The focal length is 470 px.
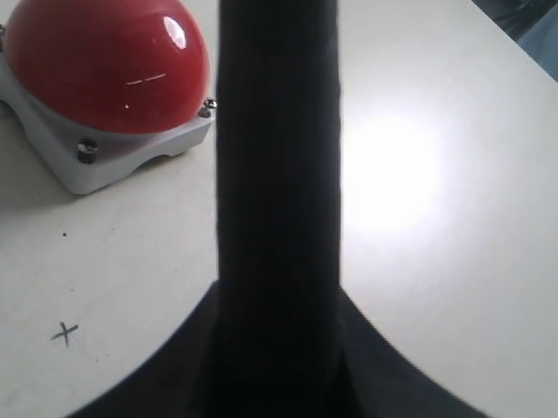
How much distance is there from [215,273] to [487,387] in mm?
184

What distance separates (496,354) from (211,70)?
10.49 inches

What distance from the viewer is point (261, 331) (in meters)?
0.08

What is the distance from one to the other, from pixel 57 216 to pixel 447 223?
277mm

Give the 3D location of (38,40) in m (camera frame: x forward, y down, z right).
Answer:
(0.191, -0.069, -0.098)

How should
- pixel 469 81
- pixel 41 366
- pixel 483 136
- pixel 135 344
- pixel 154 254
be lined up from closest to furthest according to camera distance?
pixel 41 366
pixel 135 344
pixel 154 254
pixel 483 136
pixel 469 81

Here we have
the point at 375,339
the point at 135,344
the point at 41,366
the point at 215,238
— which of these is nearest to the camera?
the point at 375,339

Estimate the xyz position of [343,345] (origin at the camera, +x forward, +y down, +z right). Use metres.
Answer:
(0.085, 0.024, 0.011)

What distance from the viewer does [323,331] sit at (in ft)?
0.28

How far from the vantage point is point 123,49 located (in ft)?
0.64

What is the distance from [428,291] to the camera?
0.31 metres

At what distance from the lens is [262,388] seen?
73 millimetres

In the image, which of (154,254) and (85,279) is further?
(154,254)

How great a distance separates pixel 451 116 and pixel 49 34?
1.266ft

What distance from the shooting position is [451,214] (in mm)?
377

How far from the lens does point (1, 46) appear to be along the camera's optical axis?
0.22 m

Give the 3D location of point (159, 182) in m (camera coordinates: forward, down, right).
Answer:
(0.250, -0.014, -0.063)

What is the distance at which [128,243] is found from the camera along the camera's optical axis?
0.22 meters

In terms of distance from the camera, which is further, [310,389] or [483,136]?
[483,136]

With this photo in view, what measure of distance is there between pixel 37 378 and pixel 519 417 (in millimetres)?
270

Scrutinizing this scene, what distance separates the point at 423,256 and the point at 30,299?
0.800 feet

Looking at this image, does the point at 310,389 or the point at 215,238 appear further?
the point at 215,238

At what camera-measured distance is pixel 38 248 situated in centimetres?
20.1
